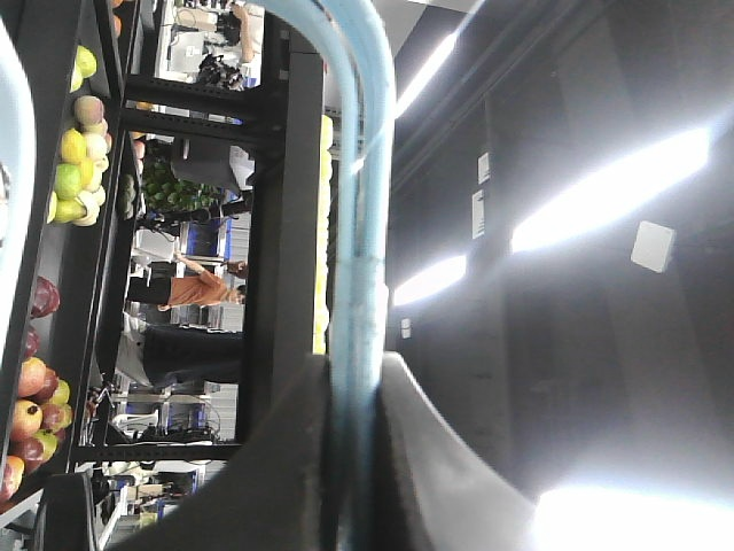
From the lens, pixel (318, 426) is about 0.091 meters away.
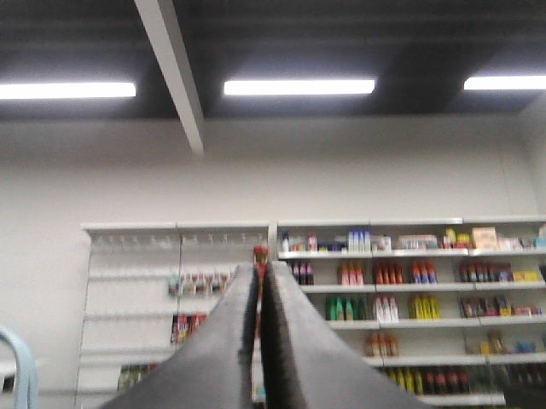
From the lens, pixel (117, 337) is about 4.154 meters away.
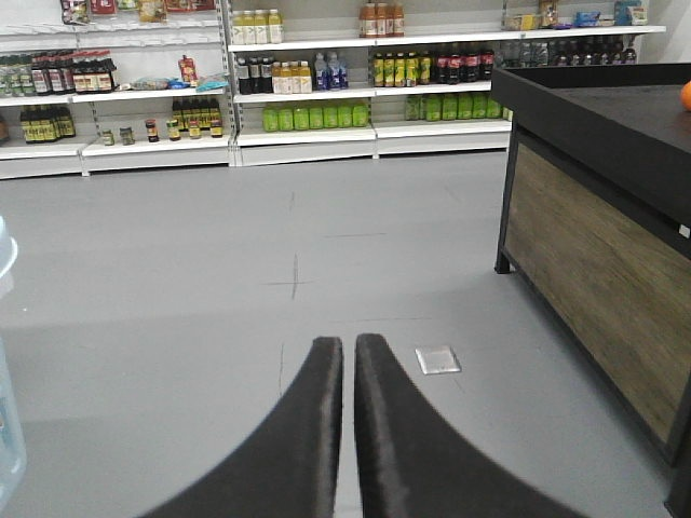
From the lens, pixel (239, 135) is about 3.572 meters away.
